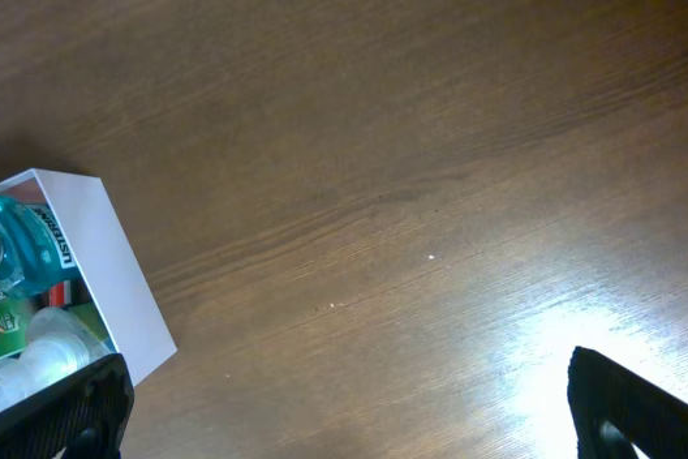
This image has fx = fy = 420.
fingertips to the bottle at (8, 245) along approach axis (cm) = 18.1
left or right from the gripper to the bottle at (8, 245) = left
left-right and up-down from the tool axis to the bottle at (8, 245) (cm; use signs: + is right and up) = [-22.4, -6.2]
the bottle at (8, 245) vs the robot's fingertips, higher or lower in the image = higher
